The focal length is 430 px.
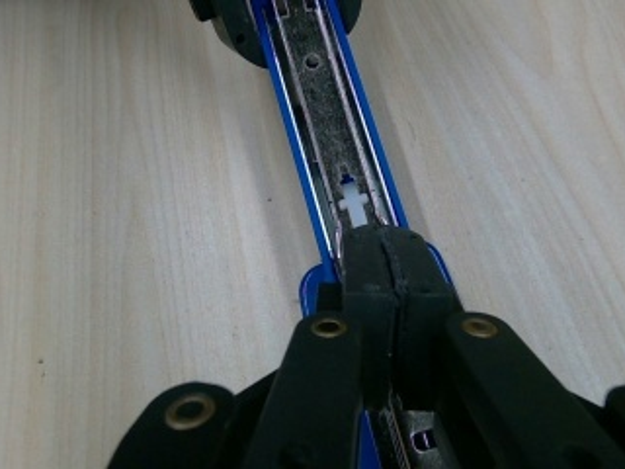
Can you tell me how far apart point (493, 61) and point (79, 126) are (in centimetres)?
17.4

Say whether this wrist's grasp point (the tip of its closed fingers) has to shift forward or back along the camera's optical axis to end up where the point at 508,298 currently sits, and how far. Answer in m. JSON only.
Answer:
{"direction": "forward", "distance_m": 0.026}

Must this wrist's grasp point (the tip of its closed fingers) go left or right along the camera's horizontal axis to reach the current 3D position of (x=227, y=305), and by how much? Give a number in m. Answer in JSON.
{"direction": "left", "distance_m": 0.046}

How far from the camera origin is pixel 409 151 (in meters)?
0.16

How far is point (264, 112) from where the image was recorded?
174mm

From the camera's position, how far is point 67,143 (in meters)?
0.18

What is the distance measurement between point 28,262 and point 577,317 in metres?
0.20

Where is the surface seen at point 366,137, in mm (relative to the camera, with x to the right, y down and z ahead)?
(15, -27, 118)

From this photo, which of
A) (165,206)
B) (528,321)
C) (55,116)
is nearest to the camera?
(528,321)

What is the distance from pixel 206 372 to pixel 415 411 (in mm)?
85

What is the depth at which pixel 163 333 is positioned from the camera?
0.493 feet

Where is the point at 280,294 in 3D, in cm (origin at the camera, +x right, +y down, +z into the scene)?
(-1.1, 2.1, 14.9)

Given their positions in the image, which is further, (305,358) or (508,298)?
(508,298)

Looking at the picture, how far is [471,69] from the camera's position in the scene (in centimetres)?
16.8

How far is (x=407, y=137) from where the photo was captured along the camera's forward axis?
0.16 m

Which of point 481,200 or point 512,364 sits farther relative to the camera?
point 481,200

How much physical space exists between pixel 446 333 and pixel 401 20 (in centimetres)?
15.6

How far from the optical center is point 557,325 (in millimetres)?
133

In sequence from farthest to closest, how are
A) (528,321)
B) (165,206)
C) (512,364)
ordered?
(165,206) > (528,321) > (512,364)

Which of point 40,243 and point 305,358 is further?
point 40,243

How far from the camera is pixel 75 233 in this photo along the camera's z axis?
16.7cm

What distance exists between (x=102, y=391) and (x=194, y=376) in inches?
1.25

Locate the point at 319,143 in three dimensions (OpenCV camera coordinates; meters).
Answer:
(0.002, -0.026, 0.121)

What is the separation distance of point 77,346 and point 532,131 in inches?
7.21

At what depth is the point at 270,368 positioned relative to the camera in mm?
141

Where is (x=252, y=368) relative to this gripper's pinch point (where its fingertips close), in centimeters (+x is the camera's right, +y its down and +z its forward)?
(-3.6, 3.8, 3.1)

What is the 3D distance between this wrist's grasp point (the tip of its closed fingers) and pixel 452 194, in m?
0.06
